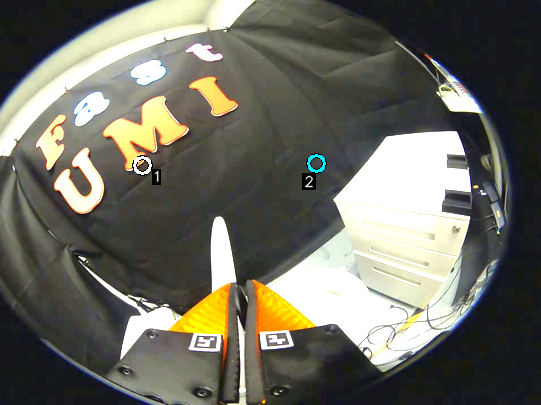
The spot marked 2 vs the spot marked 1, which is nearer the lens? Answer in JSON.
{"answer": "spot marked 1"}
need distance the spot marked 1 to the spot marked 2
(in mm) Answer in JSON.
{"answer_mm": 1148}
